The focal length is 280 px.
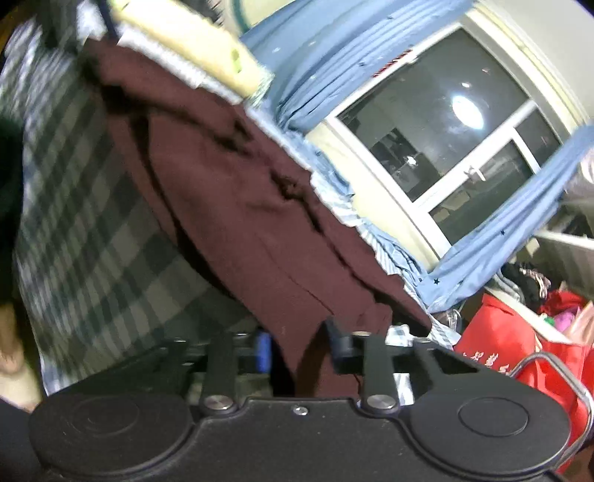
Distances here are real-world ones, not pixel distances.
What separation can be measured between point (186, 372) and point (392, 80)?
2061mm

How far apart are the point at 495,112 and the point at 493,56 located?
52.5 cm

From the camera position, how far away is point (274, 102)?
157.1 cm

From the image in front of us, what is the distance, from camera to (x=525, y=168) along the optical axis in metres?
1.389

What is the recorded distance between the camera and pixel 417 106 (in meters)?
1.558

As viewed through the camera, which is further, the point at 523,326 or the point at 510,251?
the point at 510,251

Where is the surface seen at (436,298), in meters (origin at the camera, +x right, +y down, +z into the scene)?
(0.671, 0.207, 1.261)

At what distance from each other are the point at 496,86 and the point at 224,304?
2280mm

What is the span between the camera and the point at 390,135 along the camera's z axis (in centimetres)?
163.4

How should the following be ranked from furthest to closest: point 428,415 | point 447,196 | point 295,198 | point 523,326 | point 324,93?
1. point 447,196
2. point 324,93
3. point 523,326
4. point 295,198
5. point 428,415

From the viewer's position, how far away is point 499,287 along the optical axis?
1190 mm

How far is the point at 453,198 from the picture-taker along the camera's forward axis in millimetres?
1567

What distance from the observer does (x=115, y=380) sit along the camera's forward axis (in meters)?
0.056

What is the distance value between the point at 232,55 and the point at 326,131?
35.21 inches

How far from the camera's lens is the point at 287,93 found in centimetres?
151.2

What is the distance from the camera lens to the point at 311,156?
1470 mm

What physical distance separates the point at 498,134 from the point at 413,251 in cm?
105.9

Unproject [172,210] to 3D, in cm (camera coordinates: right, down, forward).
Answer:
(-7.7, -2.8, 15.2)

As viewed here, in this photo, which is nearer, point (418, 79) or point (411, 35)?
point (411, 35)

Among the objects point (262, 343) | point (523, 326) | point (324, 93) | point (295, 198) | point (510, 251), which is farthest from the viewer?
point (324, 93)

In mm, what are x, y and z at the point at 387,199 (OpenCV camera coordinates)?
(520, -350, 1597)

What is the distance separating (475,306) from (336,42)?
1.824 metres

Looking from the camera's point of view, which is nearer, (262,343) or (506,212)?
(262,343)
